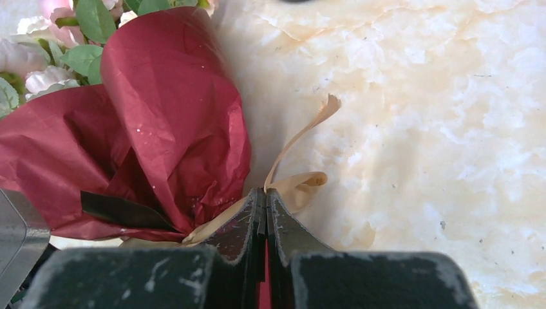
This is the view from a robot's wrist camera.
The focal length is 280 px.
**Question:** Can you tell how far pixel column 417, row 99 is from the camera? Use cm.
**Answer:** The distance between the lens and pixel column 417, row 99 is 23.9 cm.

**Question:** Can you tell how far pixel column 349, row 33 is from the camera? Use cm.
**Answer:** The distance between the lens and pixel column 349, row 33 is 27.5 cm.

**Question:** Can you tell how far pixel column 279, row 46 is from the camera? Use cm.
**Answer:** The distance between the lens and pixel column 279, row 46 is 29.4 cm.

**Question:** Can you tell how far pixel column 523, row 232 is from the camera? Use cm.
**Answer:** The distance between the lens and pixel column 523, row 232 is 19.4 cm.

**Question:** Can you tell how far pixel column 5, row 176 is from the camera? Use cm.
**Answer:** The distance between the lens and pixel column 5, row 176 is 18.5 cm.

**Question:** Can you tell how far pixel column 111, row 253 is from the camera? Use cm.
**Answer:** The distance between the lens and pixel column 111, row 253 is 3.3 cm.

